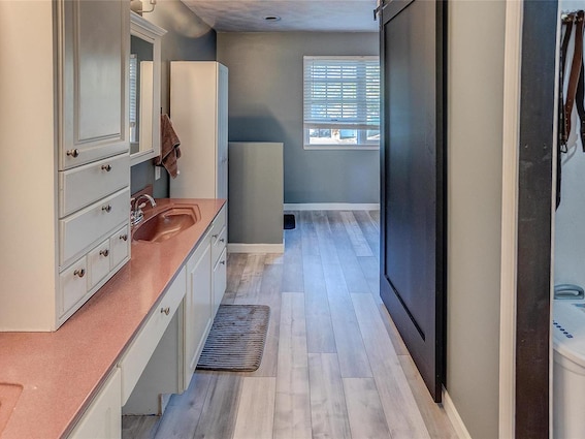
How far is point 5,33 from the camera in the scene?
140cm

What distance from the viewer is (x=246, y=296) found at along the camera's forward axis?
13.5 ft

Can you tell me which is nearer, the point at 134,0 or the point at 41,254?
the point at 41,254

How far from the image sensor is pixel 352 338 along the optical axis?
3.34 metres

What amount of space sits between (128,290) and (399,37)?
6.89 ft

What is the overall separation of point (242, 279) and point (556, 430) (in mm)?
3060

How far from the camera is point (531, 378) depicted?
5.60ft

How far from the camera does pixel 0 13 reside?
1.39 m

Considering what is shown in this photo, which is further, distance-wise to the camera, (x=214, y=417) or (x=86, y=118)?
(x=214, y=417)

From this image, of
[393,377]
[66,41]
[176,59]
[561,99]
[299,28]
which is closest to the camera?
[66,41]

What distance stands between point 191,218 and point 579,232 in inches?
82.1

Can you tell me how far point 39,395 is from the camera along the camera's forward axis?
3.85 feet

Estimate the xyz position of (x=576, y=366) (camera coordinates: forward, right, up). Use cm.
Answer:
(165, 81, -42)

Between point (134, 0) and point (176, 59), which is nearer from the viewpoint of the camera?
point (134, 0)

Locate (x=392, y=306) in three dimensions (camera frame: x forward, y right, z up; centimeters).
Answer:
(351, 61, -53)

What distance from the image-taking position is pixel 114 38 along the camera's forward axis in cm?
186

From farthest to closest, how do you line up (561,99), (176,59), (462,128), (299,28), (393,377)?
(299,28), (176,59), (393,377), (462,128), (561,99)

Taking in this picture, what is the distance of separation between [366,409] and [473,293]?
2.48 ft

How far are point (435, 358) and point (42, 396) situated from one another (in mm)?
1781

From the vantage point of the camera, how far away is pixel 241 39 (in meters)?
7.42

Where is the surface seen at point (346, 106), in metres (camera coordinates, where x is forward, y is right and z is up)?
(7.70, 0.72, 1.52)

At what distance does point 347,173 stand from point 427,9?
5263mm

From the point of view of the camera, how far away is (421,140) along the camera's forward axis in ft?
8.81
